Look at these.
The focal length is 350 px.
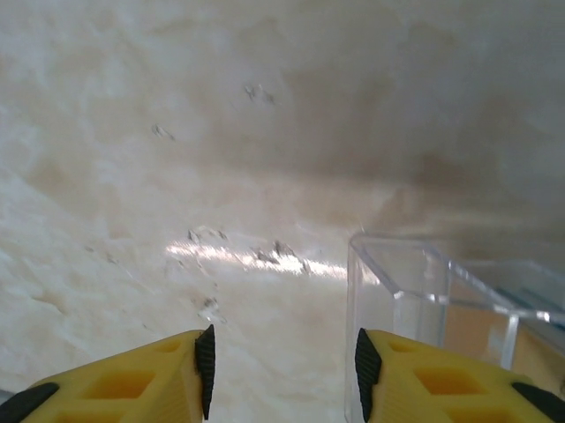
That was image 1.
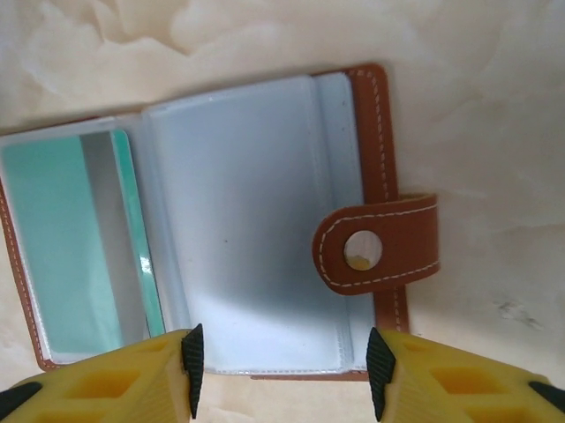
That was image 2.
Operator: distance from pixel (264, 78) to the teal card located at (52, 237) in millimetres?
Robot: 101 mm
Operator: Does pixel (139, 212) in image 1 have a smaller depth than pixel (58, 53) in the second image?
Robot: no
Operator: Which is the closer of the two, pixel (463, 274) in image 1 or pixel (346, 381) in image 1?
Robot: pixel (463, 274) in image 1
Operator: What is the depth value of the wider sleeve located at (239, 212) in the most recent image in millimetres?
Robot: 114 mm
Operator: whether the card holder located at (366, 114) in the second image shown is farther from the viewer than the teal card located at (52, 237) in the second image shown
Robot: no
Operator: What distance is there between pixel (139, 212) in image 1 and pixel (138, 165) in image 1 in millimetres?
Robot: 25 mm
